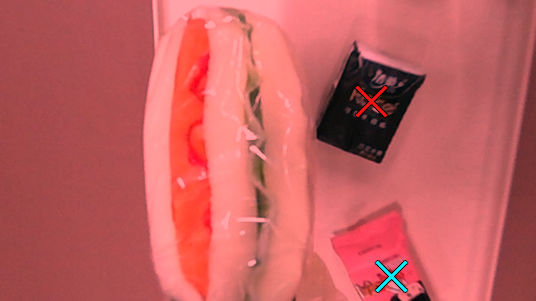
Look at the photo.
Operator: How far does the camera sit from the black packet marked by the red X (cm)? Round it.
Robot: Looking through the camera, the black packet marked by the red X is about 33 centimeters away.
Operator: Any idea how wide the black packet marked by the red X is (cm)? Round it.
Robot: The physical width of the black packet marked by the red X comes out to 5 centimeters.
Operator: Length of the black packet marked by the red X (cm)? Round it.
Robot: The true length of the black packet marked by the red X, not its pixel size, is 7 centimeters.
